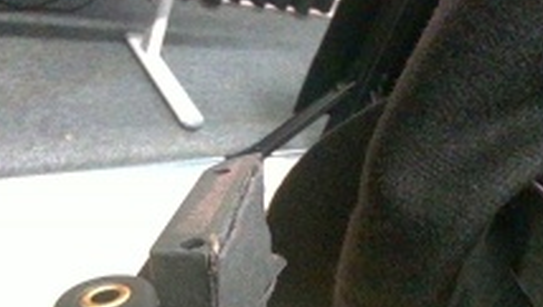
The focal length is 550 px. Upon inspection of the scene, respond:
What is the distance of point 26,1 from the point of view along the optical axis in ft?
6.382

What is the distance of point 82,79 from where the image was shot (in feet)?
5.521

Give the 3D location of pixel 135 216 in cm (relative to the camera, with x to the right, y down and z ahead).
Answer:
(-11.5, 5.6, 49.3)

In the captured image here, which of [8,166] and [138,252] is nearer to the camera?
[138,252]

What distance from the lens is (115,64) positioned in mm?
1807

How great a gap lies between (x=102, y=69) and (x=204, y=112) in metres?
0.329

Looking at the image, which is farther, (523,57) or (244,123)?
(244,123)

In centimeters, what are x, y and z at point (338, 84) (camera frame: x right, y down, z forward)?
(20.2, -20.0, 162.3)

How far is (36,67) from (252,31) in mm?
969

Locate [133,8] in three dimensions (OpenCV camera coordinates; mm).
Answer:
(-502, -534, 2157)

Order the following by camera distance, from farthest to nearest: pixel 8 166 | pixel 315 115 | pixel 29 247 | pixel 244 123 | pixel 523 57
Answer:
pixel 244 123
pixel 315 115
pixel 8 166
pixel 29 247
pixel 523 57

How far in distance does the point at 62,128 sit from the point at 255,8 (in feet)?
4.414

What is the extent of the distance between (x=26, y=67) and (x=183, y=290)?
1723mm

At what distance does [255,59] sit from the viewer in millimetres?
2186

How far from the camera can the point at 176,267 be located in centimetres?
7.6

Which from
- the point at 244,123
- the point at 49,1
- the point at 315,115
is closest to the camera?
the point at 315,115

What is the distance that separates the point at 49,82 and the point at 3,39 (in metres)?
0.230

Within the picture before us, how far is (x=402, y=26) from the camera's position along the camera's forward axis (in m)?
1.375

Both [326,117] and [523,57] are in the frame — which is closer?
[523,57]

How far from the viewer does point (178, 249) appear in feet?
0.251

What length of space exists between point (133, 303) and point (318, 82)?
5.349ft

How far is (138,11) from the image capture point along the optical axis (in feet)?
7.069

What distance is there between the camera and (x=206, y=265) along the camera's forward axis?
75 mm
